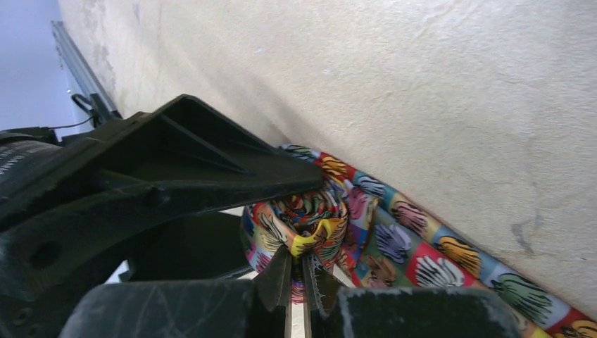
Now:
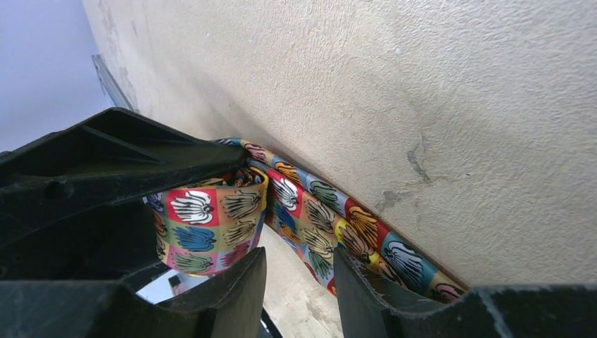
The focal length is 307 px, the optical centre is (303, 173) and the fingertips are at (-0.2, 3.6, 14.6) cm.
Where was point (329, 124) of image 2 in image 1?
[415, 177]
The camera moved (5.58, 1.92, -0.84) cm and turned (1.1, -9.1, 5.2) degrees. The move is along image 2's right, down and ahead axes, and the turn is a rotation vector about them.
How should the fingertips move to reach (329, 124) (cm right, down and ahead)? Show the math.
Same point in image 1: (415, 177)
Lens distortion: small
Corrected for the turn = (415, 177) rotated by (-1.1, 9.1, -5.2) degrees = (474, 170)
Disparity in x = 474 - 329 = 145 px
Pixels from centre = 474 - 303 = 171 px
Depth = (focal length × move right - pixels from centre × move ahead) / disparity = (307 × 5.58 - 171 × (-0.84)) / 145 = (1713.06 - (-143.64)) / 145 = 1856.7 / 145 = 12.8 cm
Right of the camera = (x - centre x) × depth / focal length = (329 - 303) × 12.8 / 307 = 1.1 cm
Down from the camera = (y - centre y) × depth / focal length = (124 - 173) × 12.8 / 307 = -2.0 cm
Offset = (right, down, depth) - fingertips = (1.1, -2.0, 12.8) - (-0.2, 3.6, 14.6) = (1.3, -5.6, -1.8) cm
Between the fingers? no
